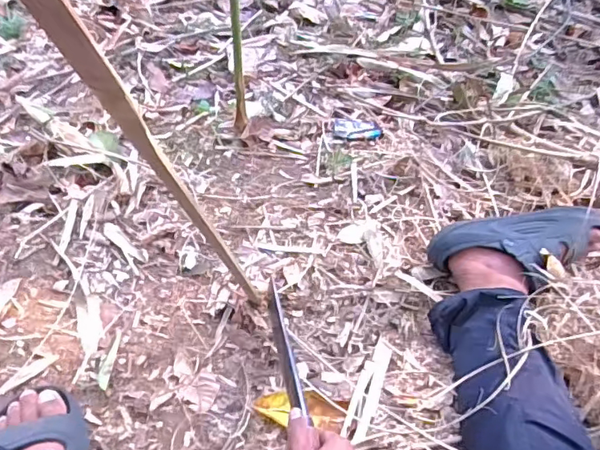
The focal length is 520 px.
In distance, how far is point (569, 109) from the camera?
1.134 metres

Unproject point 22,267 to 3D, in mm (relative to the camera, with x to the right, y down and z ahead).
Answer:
(-399, 61, 737)

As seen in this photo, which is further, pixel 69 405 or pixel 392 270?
pixel 392 270

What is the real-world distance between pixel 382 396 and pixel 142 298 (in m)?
0.357

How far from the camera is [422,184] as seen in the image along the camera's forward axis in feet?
2.996

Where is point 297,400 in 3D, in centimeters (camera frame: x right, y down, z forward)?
(-0.3, 20.1, 59.1)

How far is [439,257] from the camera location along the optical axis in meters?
0.778

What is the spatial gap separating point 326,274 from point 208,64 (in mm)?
624

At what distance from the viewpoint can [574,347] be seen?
723mm

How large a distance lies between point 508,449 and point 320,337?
272 mm

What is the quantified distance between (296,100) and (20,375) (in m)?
0.716

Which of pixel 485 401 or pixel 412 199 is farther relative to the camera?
pixel 412 199

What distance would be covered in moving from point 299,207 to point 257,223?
0.253 ft

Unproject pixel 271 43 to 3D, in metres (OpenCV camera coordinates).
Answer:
(-0.066, -0.424, 1.207)

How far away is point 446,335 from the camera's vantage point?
0.722 m

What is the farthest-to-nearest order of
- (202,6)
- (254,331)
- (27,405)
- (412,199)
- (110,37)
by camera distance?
1. (202,6)
2. (110,37)
3. (412,199)
4. (254,331)
5. (27,405)

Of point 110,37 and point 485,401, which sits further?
point 110,37

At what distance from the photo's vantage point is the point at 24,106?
0.963 metres

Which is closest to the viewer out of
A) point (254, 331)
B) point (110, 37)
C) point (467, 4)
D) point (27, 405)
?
point (27, 405)

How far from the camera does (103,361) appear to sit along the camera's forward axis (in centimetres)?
66.5

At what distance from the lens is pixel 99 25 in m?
1.174

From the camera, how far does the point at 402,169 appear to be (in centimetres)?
92.4

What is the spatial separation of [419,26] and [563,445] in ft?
3.616
